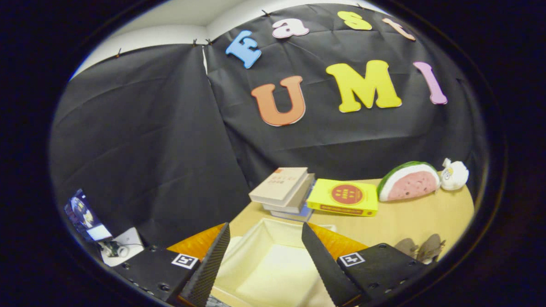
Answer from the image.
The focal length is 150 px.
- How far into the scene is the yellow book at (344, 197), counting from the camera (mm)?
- About 462 mm
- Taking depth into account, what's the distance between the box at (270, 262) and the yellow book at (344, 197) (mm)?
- About 350 mm
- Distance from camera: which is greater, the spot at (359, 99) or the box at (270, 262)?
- The spot at (359, 99)
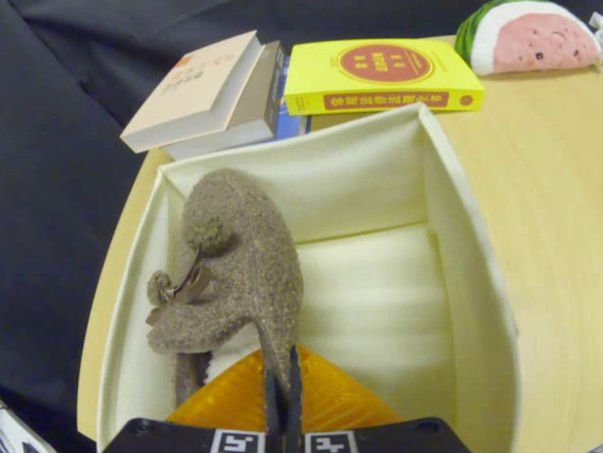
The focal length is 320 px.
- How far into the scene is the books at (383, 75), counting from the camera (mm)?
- About 350 mm
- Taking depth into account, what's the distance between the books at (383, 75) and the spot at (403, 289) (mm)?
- About 299 mm
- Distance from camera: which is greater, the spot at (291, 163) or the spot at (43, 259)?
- The spot at (43, 259)
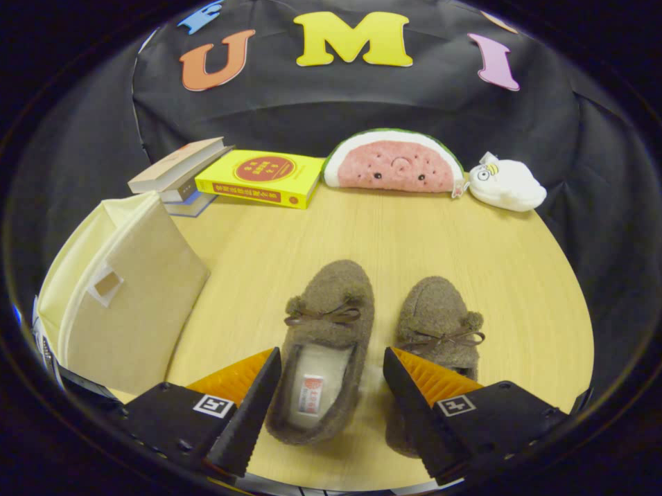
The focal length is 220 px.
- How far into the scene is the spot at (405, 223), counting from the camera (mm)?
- About 385 mm
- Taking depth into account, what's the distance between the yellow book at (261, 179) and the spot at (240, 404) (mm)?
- About 428 mm
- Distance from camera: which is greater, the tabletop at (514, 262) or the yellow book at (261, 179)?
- The yellow book
